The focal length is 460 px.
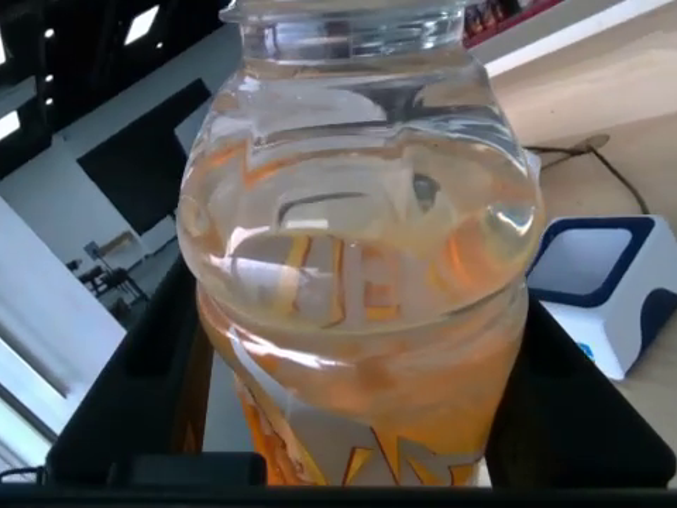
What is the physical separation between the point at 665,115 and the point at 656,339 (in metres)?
0.385

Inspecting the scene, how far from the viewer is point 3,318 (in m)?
2.711

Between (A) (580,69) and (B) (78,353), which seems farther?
(B) (78,353)

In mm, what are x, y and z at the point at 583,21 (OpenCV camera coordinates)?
(259, -248, 510)

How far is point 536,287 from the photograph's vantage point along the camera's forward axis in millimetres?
401

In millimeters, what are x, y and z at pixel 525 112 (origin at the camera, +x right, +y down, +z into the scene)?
(296, -227, 759)

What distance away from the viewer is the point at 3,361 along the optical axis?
2.707 meters

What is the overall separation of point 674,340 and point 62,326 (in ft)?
10.584

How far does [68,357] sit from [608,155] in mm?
3103

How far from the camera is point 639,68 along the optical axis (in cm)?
61.0

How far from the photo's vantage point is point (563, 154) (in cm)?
70.1

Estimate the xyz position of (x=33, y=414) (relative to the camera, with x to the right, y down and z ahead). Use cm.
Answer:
(-192.6, 101.1, 274.3)

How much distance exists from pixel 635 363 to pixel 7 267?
329.6cm

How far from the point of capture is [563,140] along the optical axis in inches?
28.95

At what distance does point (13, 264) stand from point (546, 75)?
3.136 m

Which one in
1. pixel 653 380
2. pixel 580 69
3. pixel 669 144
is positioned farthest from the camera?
pixel 580 69

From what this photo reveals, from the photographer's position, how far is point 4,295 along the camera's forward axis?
2716 mm

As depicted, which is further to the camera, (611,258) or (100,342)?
(100,342)

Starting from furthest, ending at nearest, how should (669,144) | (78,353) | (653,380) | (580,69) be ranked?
(78,353) > (580,69) > (669,144) > (653,380)

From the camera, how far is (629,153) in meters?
0.602

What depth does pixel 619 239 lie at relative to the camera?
0.379 m

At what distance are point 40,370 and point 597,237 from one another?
331.5 centimetres
